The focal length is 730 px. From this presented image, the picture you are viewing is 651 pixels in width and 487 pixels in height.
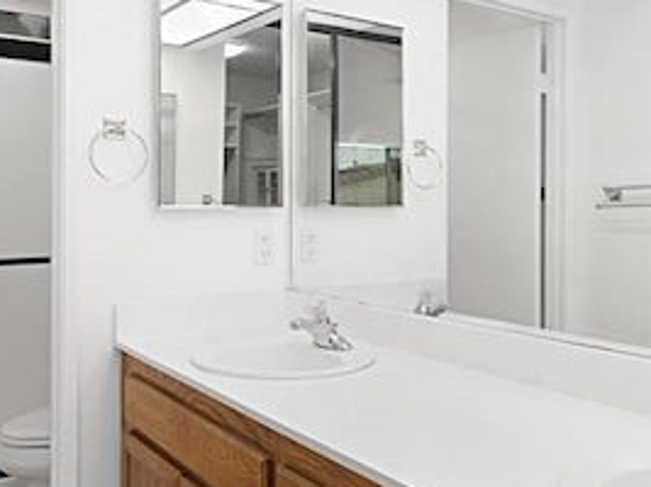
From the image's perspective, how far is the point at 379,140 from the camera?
7.12 feet

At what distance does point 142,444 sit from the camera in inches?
80.9

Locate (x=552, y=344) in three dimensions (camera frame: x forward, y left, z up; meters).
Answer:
(1.55, -0.50, -0.22)

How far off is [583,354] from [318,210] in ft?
3.71

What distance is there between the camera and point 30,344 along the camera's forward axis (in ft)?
11.1

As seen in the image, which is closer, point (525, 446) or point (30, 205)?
point (525, 446)

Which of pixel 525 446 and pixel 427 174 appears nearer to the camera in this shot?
pixel 525 446

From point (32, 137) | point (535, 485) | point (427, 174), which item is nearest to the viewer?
point (535, 485)

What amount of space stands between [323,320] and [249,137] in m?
0.70

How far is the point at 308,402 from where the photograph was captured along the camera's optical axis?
151 centimetres

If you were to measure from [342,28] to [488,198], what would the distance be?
85cm

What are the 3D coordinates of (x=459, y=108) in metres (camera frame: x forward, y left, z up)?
(1.86, -0.35, 0.35)

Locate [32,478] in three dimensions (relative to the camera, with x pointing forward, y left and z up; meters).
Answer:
(2.61, 0.99, -0.80)

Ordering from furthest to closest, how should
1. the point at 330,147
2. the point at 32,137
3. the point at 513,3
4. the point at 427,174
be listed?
1. the point at 32,137
2. the point at 330,147
3. the point at 427,174
4. the point at 513,3

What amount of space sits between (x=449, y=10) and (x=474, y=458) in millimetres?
1194

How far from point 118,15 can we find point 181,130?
37cm

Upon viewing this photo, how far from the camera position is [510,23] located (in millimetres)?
1670

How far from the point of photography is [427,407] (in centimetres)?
147

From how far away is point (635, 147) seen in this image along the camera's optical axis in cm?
140

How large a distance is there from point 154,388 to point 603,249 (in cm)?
120

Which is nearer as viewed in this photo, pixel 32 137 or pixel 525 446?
pixel 525 446

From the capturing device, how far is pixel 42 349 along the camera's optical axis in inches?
133

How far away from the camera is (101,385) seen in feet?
7.32
